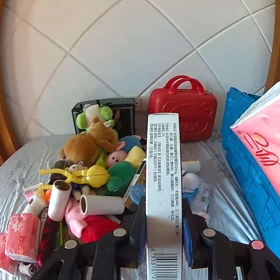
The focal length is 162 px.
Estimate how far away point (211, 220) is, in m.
0.42
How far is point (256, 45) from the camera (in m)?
0.59
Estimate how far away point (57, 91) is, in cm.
61.4
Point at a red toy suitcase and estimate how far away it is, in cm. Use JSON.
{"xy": [184, 109], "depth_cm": 61.8}
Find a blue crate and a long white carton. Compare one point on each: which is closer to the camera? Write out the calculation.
Blue crate: pixel (268, 193), depth: about 30.5 cm
Long white carton: pixel (163, 183), depth: about 9.9 cm
Depths: 9.9 < 30.5
Closer to the camera: long white carton
